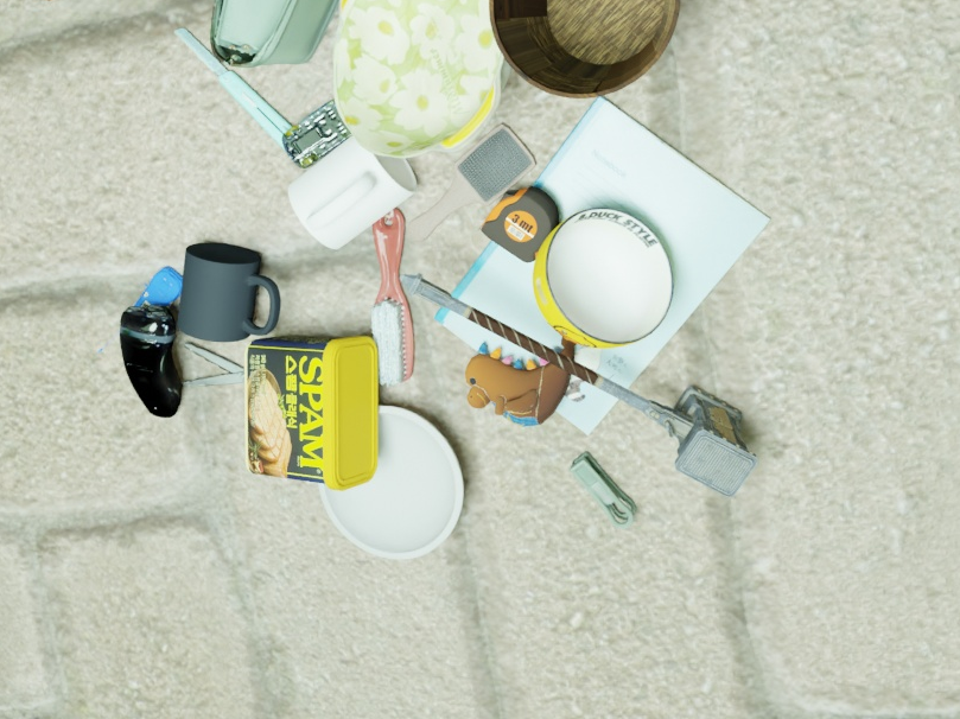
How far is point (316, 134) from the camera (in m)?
0.978
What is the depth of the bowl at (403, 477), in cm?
104.6
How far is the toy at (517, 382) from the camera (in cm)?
98.2
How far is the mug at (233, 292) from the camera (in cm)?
103.2
